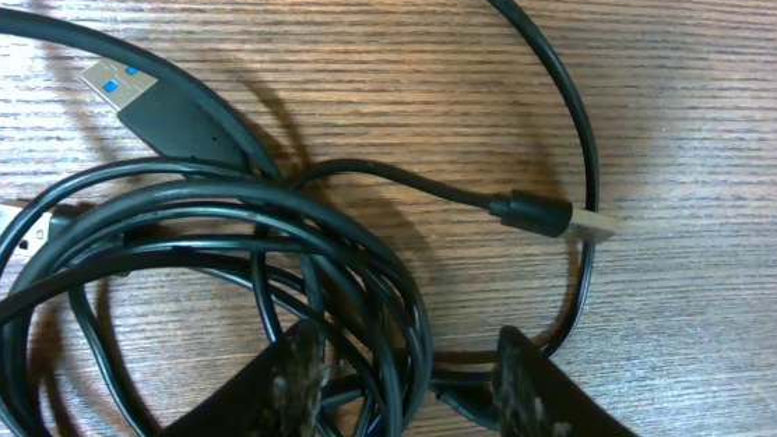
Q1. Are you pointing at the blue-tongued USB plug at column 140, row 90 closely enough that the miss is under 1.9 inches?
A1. no

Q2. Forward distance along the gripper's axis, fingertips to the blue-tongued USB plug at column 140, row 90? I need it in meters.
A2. 0.03 meters

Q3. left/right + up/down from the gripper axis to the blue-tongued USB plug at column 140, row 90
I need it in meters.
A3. 0.06 meters left, 0.05 meters up

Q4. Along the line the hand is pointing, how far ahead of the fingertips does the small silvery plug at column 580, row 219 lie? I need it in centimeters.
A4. 4 centimeters

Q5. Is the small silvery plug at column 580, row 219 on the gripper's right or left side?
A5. right

